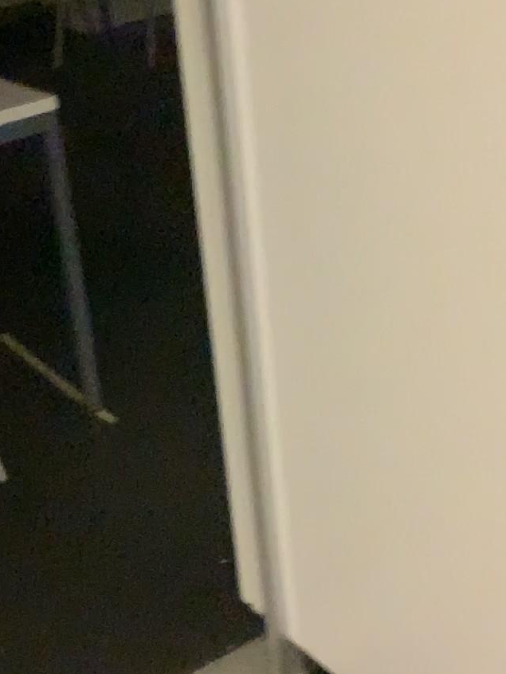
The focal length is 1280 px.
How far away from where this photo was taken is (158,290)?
3.40 metres

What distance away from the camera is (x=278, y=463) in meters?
1.85

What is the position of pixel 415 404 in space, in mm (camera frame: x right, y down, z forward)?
(194, 80, 1555)

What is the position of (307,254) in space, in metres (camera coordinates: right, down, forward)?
(0.07, -0.11, 1.65)

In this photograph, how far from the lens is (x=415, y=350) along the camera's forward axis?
4.97ft

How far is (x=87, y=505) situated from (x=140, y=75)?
8.49 feet

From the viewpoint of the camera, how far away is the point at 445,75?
4.28 feet

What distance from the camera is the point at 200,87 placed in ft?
5.46

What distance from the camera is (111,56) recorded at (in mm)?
4831

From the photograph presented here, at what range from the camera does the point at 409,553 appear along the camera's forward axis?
167 cm

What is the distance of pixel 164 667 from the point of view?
209 centimetres

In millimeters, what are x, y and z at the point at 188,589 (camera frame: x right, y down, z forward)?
(-115, 444, 2273)

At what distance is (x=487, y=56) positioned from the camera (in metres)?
1.25
